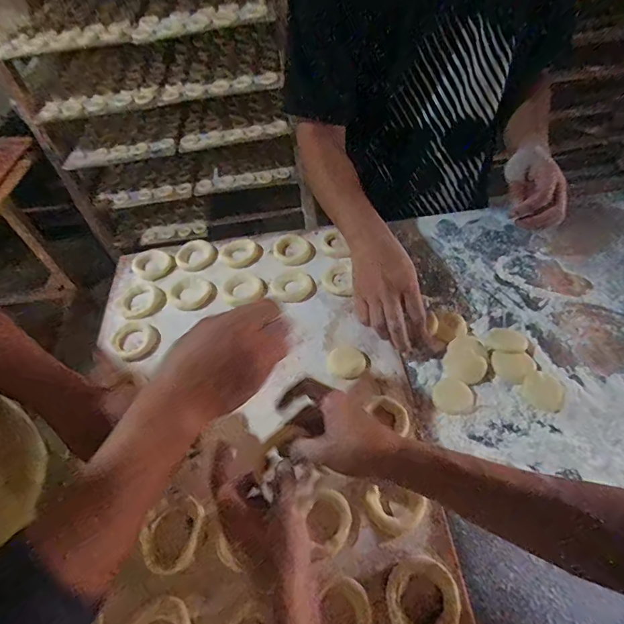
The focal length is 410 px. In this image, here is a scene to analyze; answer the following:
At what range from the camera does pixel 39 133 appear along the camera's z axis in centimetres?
151.6

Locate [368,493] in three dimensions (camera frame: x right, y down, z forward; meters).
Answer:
(0.058, 0.188, 0.429)

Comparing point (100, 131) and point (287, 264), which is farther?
point (100, 131)

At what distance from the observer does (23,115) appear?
4.893 feet

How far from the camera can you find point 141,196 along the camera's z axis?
1728 millimetres

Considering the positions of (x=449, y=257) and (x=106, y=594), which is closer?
(x=106, y=594)

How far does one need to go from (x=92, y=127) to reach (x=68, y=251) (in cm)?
51.9

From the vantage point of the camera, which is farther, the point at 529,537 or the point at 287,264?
the point at 287,264

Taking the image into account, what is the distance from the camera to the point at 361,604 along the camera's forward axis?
14.65 inches

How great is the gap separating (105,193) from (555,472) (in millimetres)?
1822

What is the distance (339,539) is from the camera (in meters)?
0.41

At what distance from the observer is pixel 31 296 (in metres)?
1.69

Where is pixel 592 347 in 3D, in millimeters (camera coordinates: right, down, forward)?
(351, 45, 519)

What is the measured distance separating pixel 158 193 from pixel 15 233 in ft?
1.78

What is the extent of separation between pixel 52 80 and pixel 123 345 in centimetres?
143.1

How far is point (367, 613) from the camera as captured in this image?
0.37m

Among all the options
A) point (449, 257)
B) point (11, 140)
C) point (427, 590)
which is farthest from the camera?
point (11, 140)

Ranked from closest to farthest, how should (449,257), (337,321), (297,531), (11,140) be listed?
1. (297,531)
2. (337,321)
3. (449,257)
4. (11,140)

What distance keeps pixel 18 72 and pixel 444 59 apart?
4.929ft

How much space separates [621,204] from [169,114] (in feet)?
5.48

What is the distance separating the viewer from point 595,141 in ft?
1.94

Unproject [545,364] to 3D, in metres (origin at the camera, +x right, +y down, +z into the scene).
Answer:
(0.289, 0.065, 0.512)

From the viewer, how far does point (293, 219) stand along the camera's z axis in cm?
176.9
